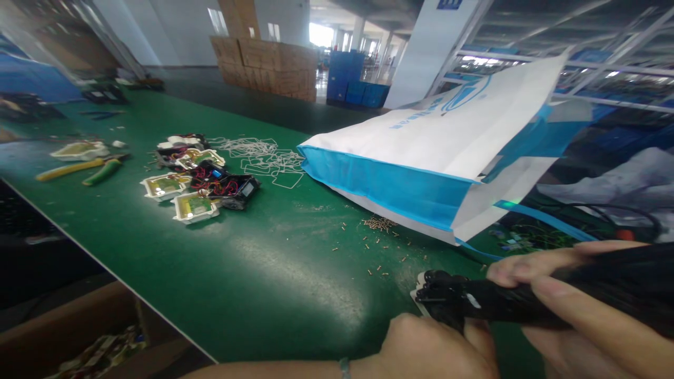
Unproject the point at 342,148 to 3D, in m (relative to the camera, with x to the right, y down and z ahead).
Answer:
(0.025, -0.106, 0.320)

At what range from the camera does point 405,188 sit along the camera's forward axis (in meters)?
0.232

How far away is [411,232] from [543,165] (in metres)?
0.337

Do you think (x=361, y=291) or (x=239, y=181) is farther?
(x=239, y=181)

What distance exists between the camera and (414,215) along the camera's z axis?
237 mm

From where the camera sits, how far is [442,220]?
0.694ft

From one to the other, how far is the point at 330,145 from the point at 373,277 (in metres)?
0.323

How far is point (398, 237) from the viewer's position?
12.69 inches

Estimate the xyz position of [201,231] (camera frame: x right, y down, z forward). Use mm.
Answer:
(-231, 101, 301)

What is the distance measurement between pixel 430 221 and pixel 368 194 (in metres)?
0.113

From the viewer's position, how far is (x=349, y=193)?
1.143 ft

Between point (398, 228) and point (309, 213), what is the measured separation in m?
0.184

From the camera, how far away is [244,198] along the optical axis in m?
0.330

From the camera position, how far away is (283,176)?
17.50 inches

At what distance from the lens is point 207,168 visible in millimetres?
387

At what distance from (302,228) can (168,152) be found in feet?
1.407

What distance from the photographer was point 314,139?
41.7 centimetres

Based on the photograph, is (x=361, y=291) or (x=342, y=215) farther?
(x=342, y=215)

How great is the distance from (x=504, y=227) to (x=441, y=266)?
21.7cm

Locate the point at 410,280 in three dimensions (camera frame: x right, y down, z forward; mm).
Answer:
(127, 188, 261)
